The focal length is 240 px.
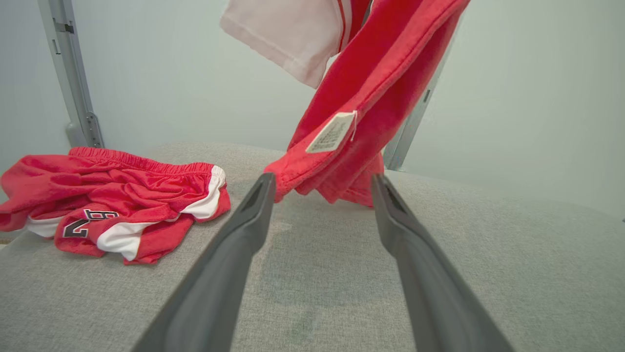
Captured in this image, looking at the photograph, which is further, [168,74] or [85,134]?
[85,134]

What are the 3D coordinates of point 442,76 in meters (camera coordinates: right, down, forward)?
(0.364, -0.256, 0.656)

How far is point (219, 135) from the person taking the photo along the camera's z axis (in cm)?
77.3

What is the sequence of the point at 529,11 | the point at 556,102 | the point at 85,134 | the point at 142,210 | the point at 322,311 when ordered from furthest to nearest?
the point at 85,134 > the point at 556,102 > the point at 529,11 > the point at 142,210 > the point at 322,311

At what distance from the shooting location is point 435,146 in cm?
75.2

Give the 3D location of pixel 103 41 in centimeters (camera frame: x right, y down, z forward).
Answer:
(-60.0, -36.4, 65.5)

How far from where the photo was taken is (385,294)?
0.228 meters

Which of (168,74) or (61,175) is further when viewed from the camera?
(168,74)

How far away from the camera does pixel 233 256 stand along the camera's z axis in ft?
0.222

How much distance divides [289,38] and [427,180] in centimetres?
37.4

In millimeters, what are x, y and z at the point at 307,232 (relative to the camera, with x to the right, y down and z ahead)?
(-5, 76, 280)

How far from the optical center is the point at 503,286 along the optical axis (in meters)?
0.256

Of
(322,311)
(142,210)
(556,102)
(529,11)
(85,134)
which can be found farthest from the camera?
(85,134)

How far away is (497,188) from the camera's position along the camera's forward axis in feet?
2.640

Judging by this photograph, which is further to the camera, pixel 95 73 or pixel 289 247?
pixel 95 73

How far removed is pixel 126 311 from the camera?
7.11 inches

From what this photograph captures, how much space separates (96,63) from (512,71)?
3.949 feet

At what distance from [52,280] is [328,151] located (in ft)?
0.858

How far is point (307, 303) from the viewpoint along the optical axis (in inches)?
8.26

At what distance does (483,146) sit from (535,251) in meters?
0.514

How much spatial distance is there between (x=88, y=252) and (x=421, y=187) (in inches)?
17.96

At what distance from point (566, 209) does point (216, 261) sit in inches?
27.20

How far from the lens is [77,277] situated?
196 millimetres
